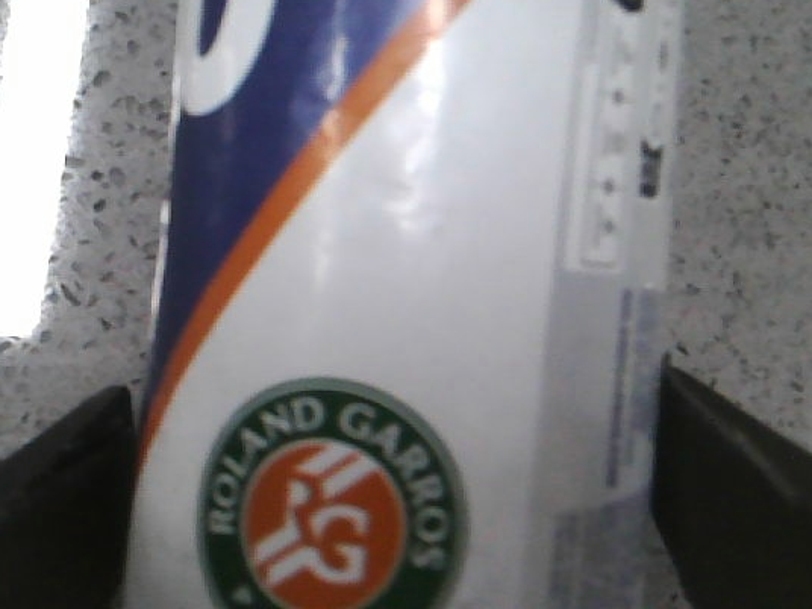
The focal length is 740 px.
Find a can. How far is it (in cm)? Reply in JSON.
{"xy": [403, 382], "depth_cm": 7.0}
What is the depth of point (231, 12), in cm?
7.5
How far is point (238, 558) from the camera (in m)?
0.073
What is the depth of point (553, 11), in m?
0.073
